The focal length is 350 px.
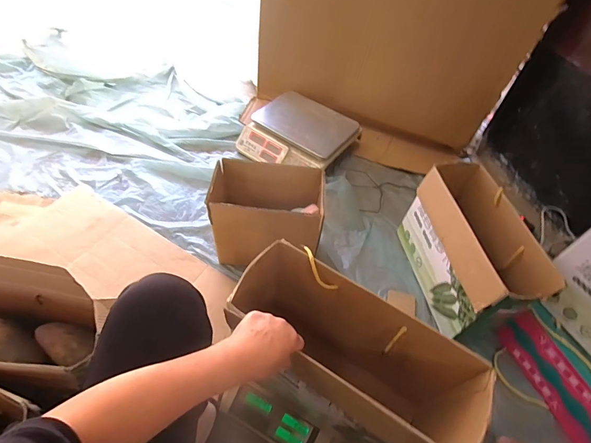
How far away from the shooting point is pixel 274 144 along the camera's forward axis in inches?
47.58

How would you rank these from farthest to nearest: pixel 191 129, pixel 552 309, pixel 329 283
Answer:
1. pixel 191 129
2. pixel 552 309
3. pixel 329 283

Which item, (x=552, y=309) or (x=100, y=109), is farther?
(x=100, y=109)

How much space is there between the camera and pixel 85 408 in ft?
1.018

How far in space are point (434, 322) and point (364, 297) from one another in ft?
1.513

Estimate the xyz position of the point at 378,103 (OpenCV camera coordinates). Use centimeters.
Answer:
(30.9, -43.9, 130.6)

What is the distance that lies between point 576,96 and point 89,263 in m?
1.430

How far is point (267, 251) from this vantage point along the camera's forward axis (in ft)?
1.838

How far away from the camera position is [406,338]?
550mm

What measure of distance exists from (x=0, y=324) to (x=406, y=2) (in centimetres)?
137.5

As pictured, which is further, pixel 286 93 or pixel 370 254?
pixel 286 93

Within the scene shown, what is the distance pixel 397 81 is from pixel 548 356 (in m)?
0.943

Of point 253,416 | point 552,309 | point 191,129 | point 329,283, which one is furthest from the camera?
point 191,129

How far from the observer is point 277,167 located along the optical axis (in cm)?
85.5

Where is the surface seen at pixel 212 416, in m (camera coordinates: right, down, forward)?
(-0.154, 0.364, 0.645)

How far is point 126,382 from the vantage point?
1.114 ft

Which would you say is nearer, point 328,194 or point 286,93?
point 328,194

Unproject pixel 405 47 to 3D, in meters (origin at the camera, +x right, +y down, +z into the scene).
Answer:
(0.372, -0.591, 1.196)

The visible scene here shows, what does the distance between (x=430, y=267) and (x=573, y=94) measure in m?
0.666

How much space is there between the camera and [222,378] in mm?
387

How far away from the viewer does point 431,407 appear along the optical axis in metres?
0.621

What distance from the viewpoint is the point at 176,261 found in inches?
37.27

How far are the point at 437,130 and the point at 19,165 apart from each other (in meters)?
1.434
